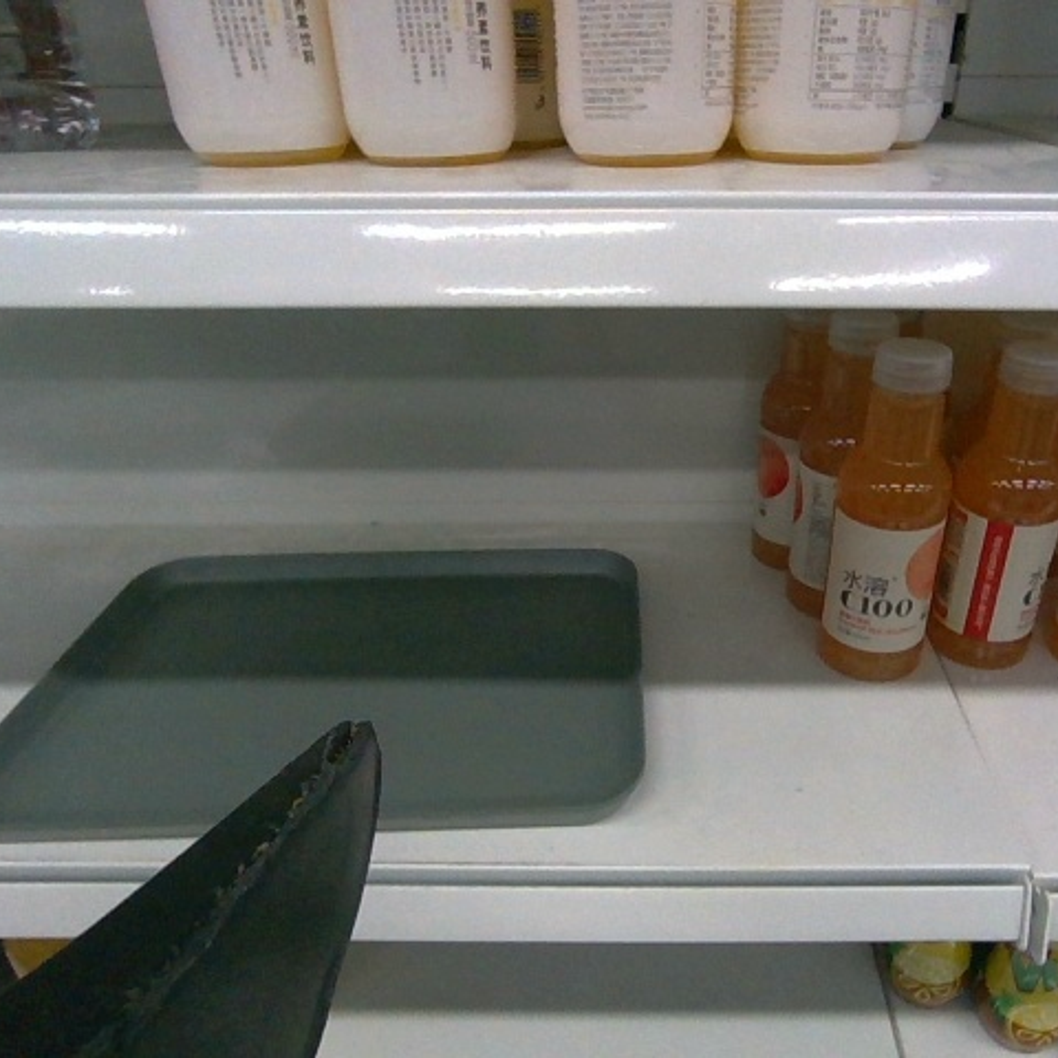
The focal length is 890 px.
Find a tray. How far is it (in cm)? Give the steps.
Pixel: (530, 715)
Endpoints: (19, 701), (639, 683)
Span in the image = sqrt((639 - 19)^2 + (701 - 683)^2) = 620 px
True span: about 34.5 cm
Distance from the camera = focal length * true span / span in the image = 890 * 34.5 / 620 = 49.5 cm
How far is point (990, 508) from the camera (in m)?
0.484
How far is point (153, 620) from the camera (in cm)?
57.4
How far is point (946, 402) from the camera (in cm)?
49.5
